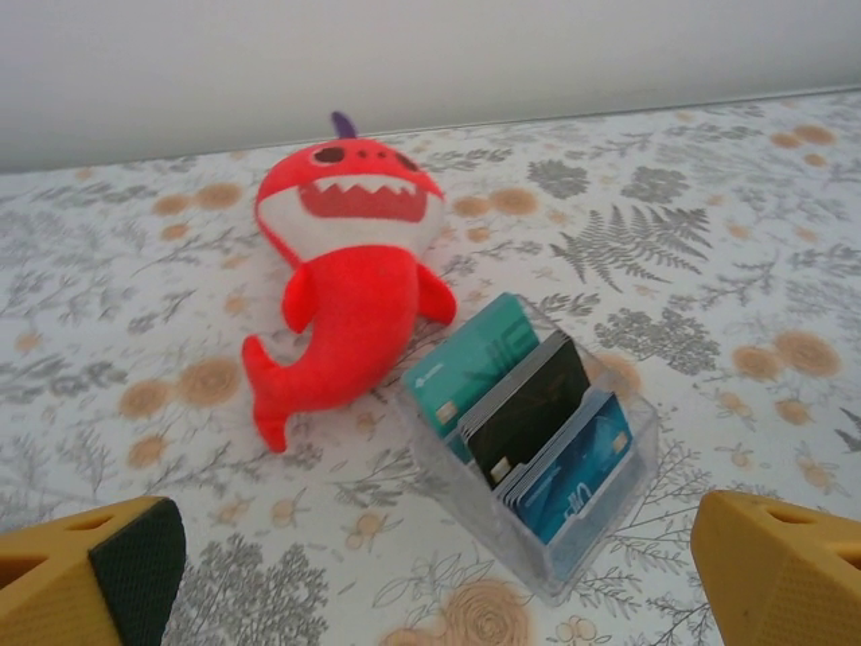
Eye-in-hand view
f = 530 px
**Estimate the straight-line distance from the gripper tips to the little tray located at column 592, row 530.**
around 8.0in

